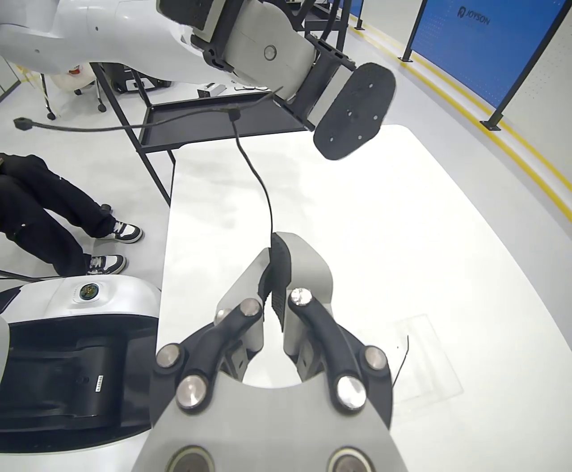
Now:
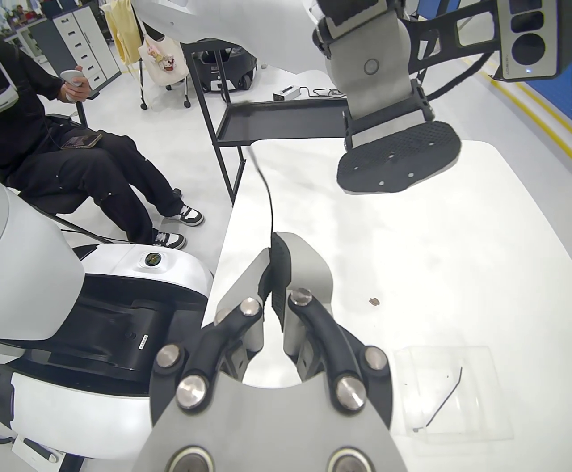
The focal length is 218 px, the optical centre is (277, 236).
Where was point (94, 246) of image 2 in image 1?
[17, 288]
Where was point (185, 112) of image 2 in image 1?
[100, 118]
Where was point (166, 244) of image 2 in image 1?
[104, 268]
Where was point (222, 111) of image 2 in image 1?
[142, 112]
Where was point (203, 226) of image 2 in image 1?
[143, 241]
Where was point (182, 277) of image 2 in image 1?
[128, 304]
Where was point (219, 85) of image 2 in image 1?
[135, 84]
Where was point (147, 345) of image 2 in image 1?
[104, 386]
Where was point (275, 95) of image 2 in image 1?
[200, 91]
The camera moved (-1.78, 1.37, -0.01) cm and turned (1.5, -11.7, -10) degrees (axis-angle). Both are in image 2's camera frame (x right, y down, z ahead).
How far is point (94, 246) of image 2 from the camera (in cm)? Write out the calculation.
In image 1: (17, 288)
Lens distortion: too large to triangulate
Estimated depth ~ 68.3 cm
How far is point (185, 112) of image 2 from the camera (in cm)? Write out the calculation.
In image 1: (100, 118)
Lens distortion: too large to triangulate
Estimated depth ~ 171.8 cm
